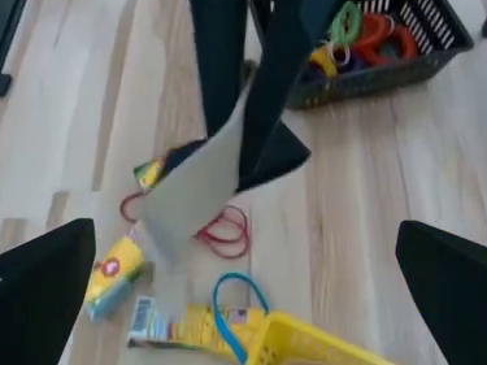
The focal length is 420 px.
From the wrist cam's point of view, where is the yellow basket seen at 290,339 relative to the gripper's aim, horizontally and vertically? Use a full sentence. -> To aim the arm at the yellow basket seen at 290,339, jog it 40 mm to the right and 138 mm down.
distance camera the yellow basket seen at 290,339
Use a full sentence. -> The yellow basket seen at 290,339 is at a depth of 260 mm.
